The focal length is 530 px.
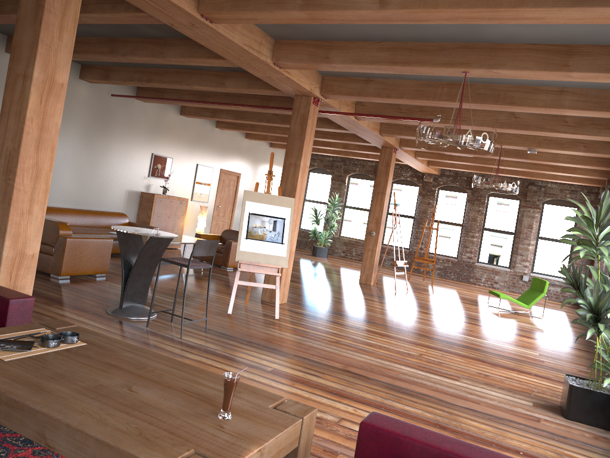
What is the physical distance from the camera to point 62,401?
2.10 meters

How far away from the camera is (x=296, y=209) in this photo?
7.78 m

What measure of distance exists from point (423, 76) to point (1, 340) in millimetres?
5683

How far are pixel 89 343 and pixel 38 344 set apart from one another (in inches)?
9.9

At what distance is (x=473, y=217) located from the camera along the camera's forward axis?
50.9 feet

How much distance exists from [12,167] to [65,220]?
6243mm

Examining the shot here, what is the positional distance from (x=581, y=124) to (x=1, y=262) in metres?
7.32

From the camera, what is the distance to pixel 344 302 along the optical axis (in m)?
8.90

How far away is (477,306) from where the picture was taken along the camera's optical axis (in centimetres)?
1110

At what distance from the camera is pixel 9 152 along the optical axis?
377 cm

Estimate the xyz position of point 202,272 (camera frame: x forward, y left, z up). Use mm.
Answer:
(9581, 1855, -1227)

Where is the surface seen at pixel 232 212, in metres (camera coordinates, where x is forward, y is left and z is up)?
(15.09, 2.09, -0.23)

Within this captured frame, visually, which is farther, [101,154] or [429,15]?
[101,154]

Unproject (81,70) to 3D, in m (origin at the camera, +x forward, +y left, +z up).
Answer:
(9.76, 4.14, 2.48)

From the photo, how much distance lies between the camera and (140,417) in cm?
208

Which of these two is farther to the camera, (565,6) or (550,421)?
(550,421)

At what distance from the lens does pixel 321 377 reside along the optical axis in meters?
4.71

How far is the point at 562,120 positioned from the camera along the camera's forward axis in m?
7.61

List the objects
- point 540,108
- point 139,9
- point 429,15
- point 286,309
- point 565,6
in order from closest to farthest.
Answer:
1. point 565,6
2. point 429,15
3. point 139,9
4. point 540,108
5. point 286,309

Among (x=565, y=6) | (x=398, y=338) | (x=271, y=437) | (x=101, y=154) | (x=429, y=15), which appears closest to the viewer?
(x=271, y=437)

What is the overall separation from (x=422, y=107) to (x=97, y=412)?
7378mm

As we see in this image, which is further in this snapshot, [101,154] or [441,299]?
[441,299]

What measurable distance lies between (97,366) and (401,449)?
1.46 m
